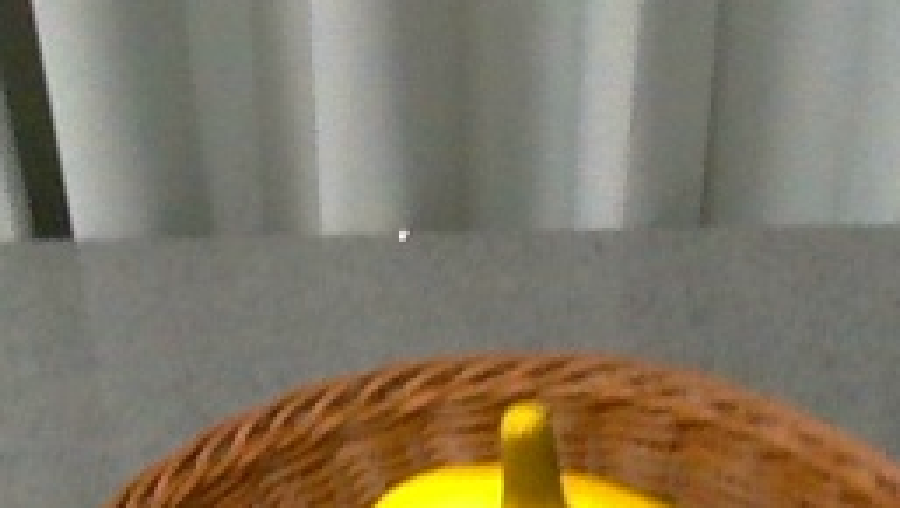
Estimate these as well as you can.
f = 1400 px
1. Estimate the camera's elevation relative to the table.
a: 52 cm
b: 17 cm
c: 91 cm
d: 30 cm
d
